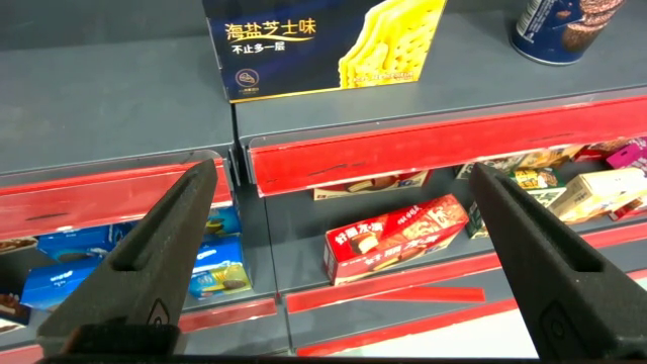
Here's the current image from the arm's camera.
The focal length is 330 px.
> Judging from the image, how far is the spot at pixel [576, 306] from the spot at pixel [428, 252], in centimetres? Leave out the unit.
52.1
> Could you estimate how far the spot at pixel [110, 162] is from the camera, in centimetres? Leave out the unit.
20.2
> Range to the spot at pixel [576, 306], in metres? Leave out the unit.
0.069
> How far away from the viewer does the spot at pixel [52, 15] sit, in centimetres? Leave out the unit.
28.2
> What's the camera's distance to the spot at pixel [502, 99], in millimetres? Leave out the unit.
247
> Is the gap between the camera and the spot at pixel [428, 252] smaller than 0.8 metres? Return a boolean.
True
